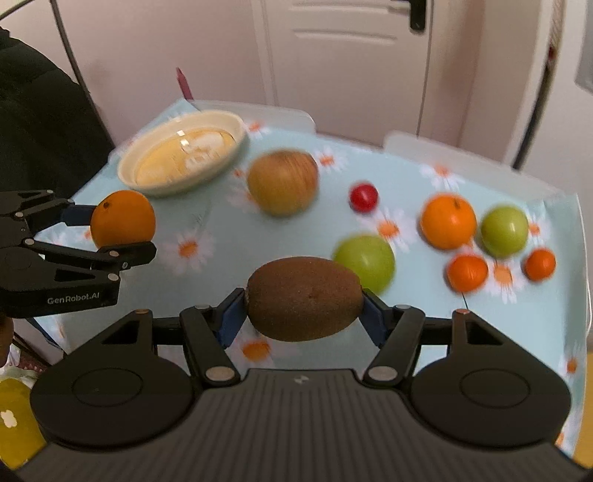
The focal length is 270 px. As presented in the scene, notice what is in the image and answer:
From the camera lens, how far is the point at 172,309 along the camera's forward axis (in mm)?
232

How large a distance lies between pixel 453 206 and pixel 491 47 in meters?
0.635

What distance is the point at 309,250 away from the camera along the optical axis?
0.267m

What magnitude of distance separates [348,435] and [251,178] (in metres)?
0.256

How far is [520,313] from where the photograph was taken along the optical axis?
0.193 metres

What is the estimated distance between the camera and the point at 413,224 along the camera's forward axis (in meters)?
0.277

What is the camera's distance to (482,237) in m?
0.239

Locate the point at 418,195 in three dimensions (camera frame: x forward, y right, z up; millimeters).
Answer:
(305, 141, 38)

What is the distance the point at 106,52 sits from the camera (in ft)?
1.908

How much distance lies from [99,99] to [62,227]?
0.586 m

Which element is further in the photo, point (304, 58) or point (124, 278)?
point (304, 58)

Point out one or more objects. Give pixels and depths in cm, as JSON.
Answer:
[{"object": "kiwi", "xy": [304, 299], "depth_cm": 11.7}]

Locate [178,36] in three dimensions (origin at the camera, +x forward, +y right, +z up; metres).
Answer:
(0.795, -0.465, 0.733)

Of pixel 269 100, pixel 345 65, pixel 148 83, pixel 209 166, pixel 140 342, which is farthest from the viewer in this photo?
pixel 269 100

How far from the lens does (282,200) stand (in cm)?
26.6

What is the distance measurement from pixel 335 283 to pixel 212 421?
0.291ft

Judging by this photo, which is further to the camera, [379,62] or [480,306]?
[379,62]

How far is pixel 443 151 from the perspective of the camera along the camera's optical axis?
310mm
